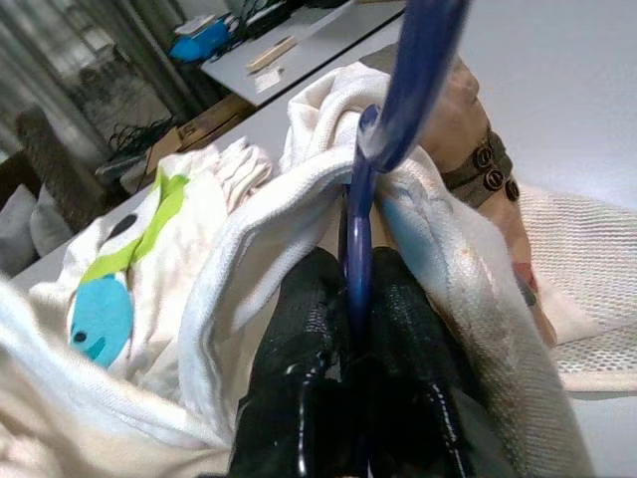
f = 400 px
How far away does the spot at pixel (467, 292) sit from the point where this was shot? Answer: 7.0 cm
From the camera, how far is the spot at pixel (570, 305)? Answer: 21.7 cm
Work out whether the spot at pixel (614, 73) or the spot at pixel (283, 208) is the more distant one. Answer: the spot at pixel (614, 73)
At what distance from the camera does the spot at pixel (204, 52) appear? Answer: 131.0 cm
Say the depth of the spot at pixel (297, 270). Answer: 8.4 cm
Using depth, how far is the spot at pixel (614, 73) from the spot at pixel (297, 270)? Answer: 39.3 cm
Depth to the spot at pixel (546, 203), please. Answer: 27.1 cm
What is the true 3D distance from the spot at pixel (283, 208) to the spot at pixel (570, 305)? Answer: 20.5 cm
